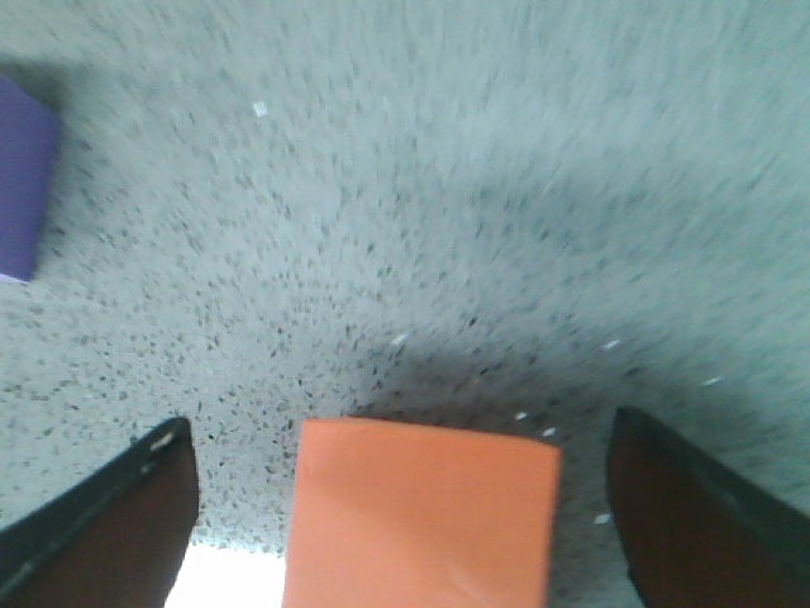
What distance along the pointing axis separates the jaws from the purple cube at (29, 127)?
11 centimeters

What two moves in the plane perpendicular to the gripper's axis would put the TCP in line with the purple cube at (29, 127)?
left by 12 centimeters, up by 5 centimeters

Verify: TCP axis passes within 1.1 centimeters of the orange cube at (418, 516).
no

